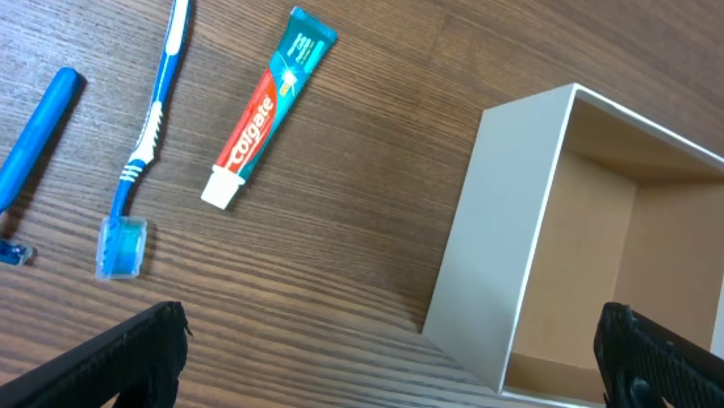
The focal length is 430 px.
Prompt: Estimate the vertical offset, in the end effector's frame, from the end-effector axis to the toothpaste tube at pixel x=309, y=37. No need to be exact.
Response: up by 26mm

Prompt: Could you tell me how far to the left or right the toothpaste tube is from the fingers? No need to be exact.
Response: left by 58mm

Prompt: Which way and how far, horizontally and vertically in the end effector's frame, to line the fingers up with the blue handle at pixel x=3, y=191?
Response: left by 209mm; down by 37mm

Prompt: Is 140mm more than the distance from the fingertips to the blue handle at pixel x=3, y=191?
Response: no

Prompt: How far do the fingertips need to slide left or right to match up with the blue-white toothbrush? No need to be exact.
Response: left by 157mm

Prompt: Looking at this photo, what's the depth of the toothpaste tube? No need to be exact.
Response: roughly 294mm

